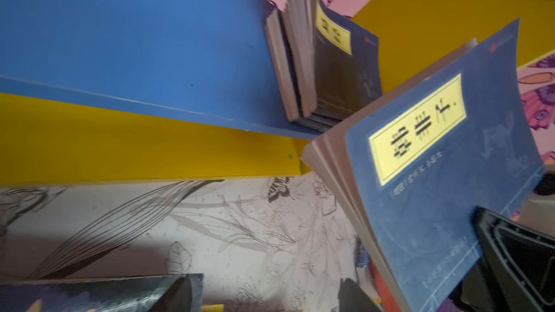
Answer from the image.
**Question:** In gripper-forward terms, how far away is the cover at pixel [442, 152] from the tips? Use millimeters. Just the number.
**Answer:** 72

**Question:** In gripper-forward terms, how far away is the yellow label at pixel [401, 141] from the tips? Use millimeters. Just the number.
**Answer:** 60

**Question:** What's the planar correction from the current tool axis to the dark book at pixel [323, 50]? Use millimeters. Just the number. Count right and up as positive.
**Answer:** [67, 86]

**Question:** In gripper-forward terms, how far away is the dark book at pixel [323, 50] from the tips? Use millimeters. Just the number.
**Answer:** 201

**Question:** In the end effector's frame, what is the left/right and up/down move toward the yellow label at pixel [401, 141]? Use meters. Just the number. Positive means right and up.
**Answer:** [0.084, 0.042]

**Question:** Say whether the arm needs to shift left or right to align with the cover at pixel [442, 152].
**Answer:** right

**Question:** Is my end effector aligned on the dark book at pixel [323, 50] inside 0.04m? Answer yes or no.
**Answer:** No

